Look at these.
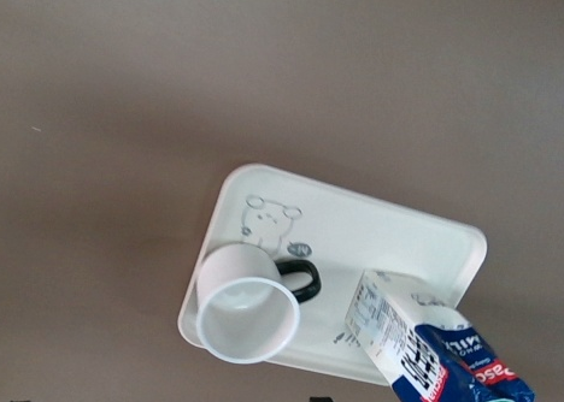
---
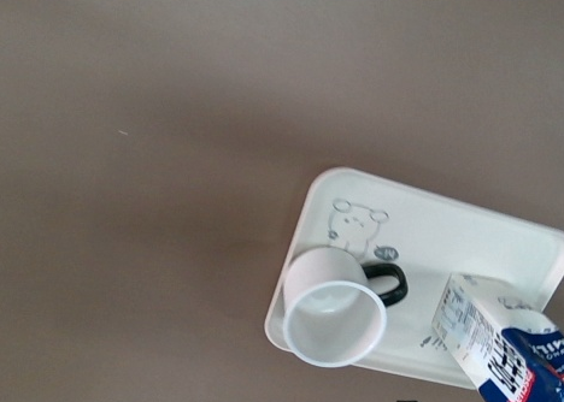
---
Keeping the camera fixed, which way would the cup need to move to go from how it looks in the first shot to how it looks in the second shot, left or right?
right

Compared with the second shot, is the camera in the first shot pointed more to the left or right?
right

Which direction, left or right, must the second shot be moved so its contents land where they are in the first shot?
left

